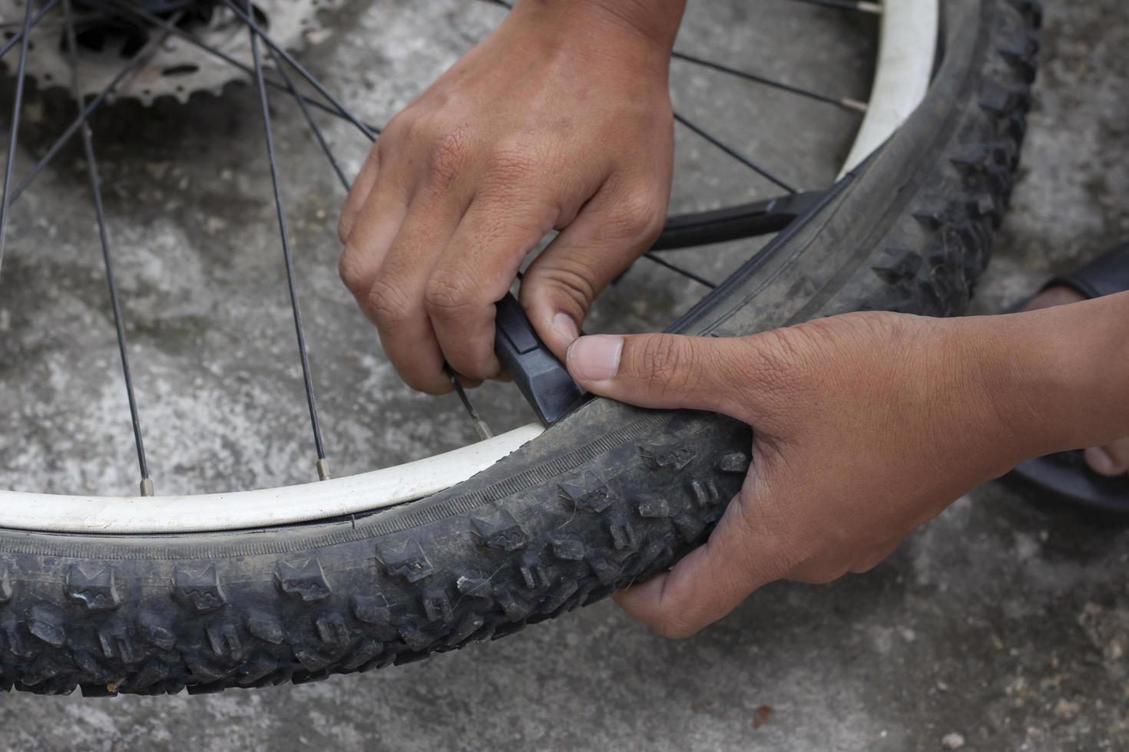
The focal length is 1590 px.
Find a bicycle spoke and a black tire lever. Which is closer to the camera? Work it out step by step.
Bicycle spoke: pixel (773, 84), depth ~ 62.7 cm
Black tire lever: pixel (533, 364), depth ~ 49.1 cm
Compare the depths: 49.1 < 62.7
Closer to the camera: black tire lever
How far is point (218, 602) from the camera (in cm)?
45.2
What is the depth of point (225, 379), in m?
0.619
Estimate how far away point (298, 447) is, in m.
0.607
